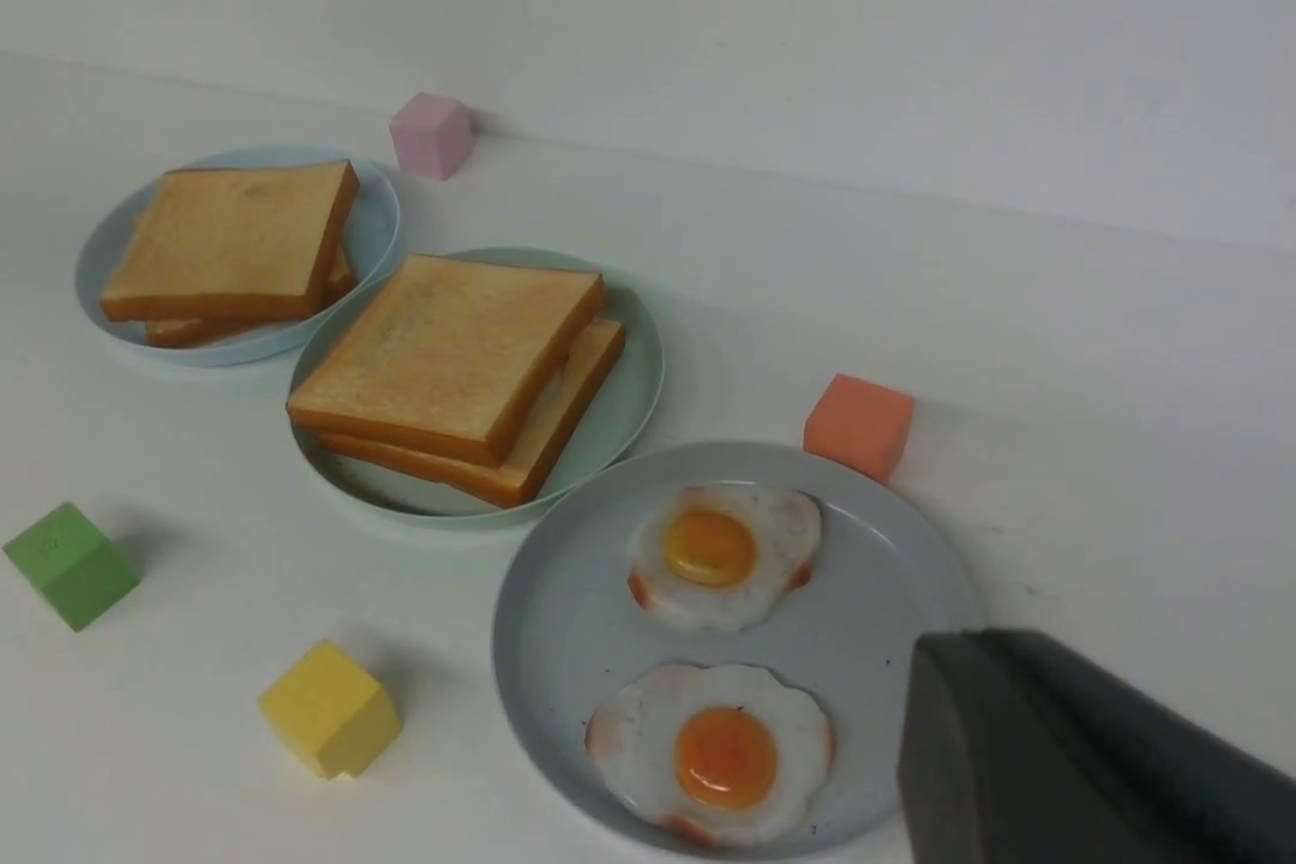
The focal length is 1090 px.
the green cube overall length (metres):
0.048
